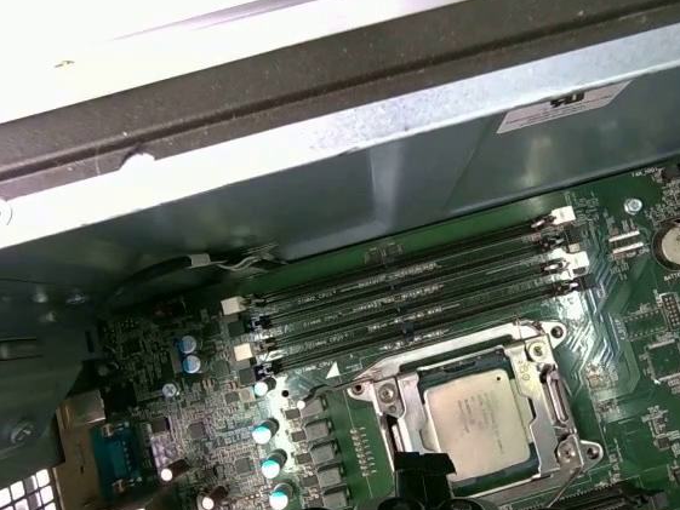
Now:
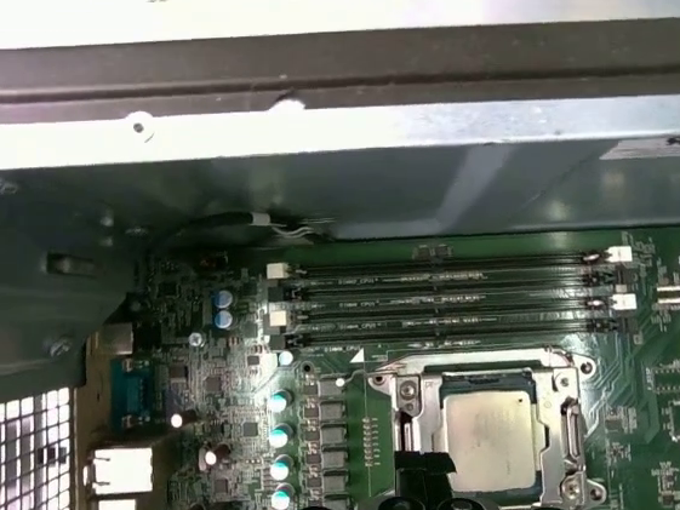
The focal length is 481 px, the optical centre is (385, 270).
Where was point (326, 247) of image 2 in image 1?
[280, 271]
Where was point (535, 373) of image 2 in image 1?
[507, 349]
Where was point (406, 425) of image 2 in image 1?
[393, 427]
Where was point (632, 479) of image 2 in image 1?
[624, 430]
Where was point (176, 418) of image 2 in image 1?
[165, 472]
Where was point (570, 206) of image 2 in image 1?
[500, 180]
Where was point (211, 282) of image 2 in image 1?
[174, 330]
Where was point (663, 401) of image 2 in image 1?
[638, 347]
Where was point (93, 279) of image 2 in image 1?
[40, 357]
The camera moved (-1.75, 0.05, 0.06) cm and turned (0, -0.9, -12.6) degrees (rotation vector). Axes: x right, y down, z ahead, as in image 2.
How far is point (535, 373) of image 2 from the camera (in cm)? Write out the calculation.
Match in image 1: (507, 349)
Lens distortion: small
Corrected for the turn = (507, 349) rotated by (0, 0.9, 12.6) degrees = (495, 375)
Parallax in x = 495 - 535 = -40 px
Pixels from centre = 495 - 385 = 110 px
Depth = (focal length · move right - pixels from centre · move ahead) / parallax = (481 · (-1.75) - 110 · 0.06) / (-40) = (-841.75 - 6.6) / (-40) = -848.35 / (-40) = 21.2 cm
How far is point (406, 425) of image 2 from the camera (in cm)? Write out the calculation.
Match in image 1: (393, 427)
Lens distortion: small
Corrected for the turn = (393, 427) rotated by (0, 0.9, 12.6) degrees = (366, 426)
Parallax in x = 366 - 406 = -40 px
Pixels from centre = 366 - 385 = -19 px
Depth = (focal length · move right - pixels from centre · move ahead) / parallax = (481 · (-1.75) - (-19) · 0.06) / (-40) = (-841.75 - (-1.14)) / (-40) = -840.61 / (-40) = 21.0 cm
